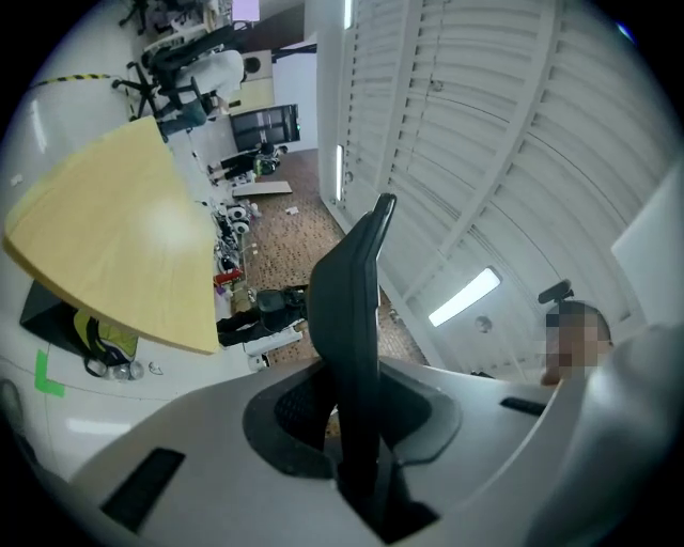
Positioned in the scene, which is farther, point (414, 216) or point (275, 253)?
point (275, 253)

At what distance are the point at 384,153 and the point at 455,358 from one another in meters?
3.350

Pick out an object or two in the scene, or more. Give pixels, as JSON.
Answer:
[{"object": "calculator", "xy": [361, 311]}]

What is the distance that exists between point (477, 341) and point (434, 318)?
28.80 inches

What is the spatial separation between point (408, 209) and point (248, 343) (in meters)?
3.039

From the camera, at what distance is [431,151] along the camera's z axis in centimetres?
152.8

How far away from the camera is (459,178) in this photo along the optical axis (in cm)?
139.6

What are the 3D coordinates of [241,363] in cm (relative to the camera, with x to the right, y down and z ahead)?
(-127.7, 112.4, 165.5)

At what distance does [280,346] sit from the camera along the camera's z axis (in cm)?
217.8

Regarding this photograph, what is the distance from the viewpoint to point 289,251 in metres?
3.328

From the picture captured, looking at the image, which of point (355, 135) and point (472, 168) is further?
point (355, 135)

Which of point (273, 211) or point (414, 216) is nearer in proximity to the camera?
point (414, 216)

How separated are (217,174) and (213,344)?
347.7 cm

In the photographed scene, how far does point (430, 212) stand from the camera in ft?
6.359

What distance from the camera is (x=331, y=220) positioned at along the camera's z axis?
3.893m

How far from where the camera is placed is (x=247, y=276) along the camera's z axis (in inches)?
115.12

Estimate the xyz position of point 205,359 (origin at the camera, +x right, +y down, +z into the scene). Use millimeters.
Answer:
(-1234, 770, 1079)

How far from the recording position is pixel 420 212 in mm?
2093
